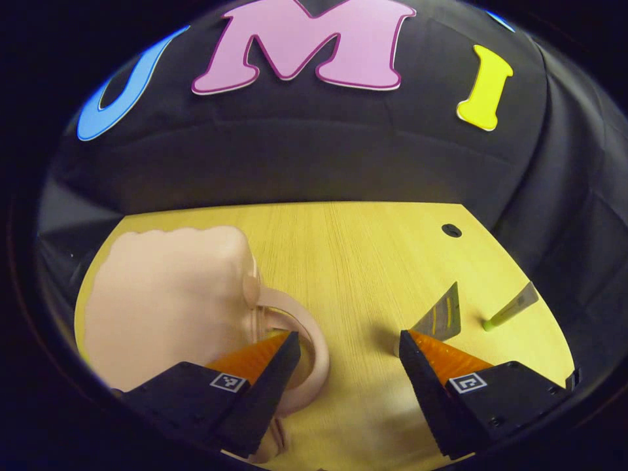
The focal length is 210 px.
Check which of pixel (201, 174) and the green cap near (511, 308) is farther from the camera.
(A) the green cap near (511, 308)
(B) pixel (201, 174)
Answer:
B
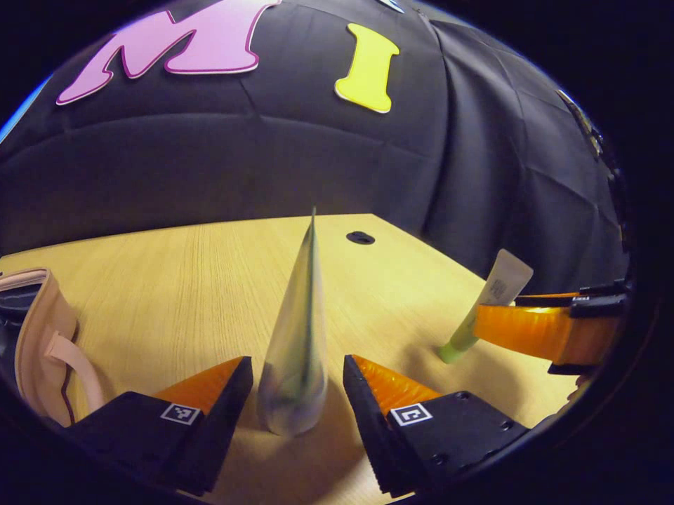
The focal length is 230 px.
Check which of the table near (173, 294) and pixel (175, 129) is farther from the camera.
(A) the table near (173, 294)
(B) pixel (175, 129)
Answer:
B
